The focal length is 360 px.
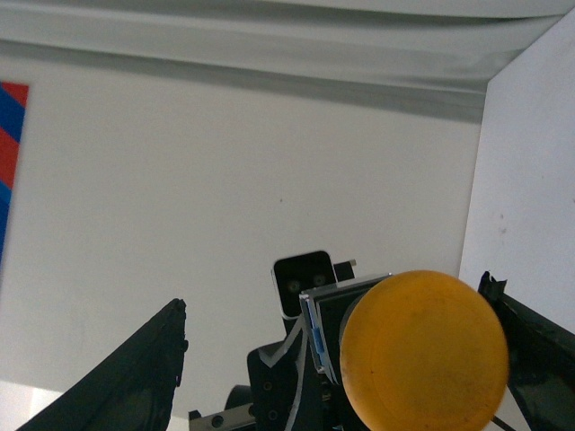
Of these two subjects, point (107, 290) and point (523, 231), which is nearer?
point (523, 231)

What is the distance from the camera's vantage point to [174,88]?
2.708 ft

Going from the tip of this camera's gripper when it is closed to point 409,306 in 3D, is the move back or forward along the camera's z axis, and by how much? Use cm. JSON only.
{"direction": "back", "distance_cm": 2.7}

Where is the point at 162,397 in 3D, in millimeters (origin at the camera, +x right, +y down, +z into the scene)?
(-30, 42, 85)

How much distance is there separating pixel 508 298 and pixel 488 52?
712mm

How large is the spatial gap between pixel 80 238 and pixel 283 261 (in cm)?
78.3

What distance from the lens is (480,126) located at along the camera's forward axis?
78.2cm

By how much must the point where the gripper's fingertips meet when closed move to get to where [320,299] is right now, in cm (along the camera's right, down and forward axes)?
(0.4, 0.6, 3.0)

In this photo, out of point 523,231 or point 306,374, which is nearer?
point 306,374

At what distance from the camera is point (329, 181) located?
2.641 feet

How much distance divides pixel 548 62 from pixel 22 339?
1.22m

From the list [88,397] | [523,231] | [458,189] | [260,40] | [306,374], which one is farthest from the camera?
[458,189]

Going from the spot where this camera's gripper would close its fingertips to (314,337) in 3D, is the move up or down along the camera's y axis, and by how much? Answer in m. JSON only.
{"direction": "down", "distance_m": 0.021}

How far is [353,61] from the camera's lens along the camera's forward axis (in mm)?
715

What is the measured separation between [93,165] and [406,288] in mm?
922

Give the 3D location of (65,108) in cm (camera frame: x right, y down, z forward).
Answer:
(-53.4, -26.8, 84.9)

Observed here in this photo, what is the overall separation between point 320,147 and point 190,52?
343 mm

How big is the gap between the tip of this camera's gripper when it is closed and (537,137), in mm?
617

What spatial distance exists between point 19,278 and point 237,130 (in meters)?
0.64

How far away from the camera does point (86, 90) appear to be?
843 mm

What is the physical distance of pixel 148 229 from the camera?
2.742 feet

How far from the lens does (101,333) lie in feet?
2.78

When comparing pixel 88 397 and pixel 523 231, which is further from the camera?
pixel 523 231

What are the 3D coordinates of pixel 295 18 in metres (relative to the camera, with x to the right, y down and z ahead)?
(0.011, -0.329, 0.580)

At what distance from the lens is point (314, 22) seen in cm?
58.9

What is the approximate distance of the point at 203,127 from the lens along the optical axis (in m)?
0.82

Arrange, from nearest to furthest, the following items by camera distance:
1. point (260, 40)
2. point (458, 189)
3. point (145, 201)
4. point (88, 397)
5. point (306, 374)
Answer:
1. point (88, 397)
2. point (306, 374)
3. point (260, 40)
4. point (458, 189)
5. point (145, 201)
